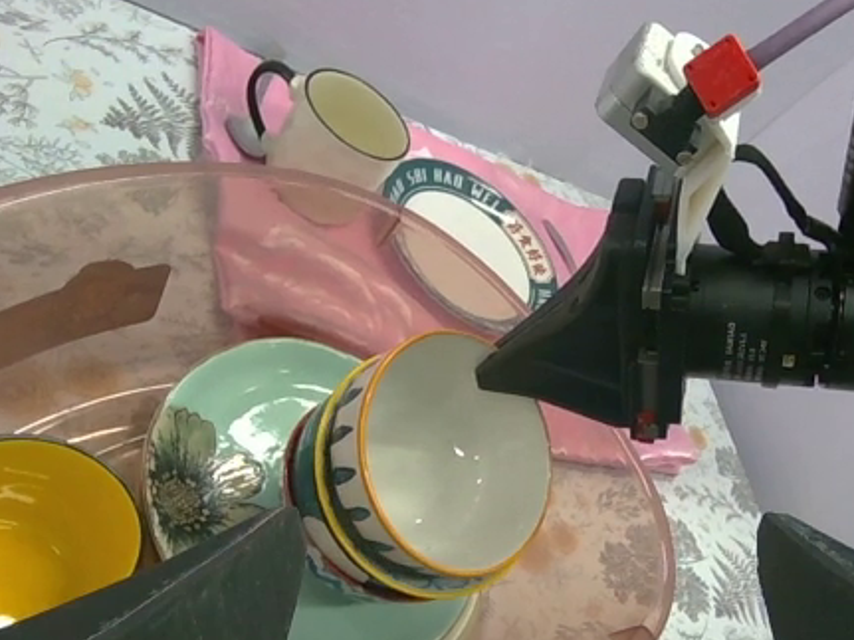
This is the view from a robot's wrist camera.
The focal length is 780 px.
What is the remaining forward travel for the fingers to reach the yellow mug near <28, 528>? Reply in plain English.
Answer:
Still 0.118 metres.
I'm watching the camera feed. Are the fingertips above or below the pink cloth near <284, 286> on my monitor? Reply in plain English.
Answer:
In the photo, the fingertips are below the pink cloth near <284, 286>.
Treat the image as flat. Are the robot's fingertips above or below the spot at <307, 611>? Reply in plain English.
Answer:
In the image, the robot's fingertips are above the spot at <307, 611>.
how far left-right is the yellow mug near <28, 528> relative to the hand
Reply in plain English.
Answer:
My estimate is 0.241 metres left.
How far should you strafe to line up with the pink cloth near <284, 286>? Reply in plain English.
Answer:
0.154 metres left, roughly.
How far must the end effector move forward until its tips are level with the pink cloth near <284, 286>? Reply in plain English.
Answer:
0.292 metres forward.
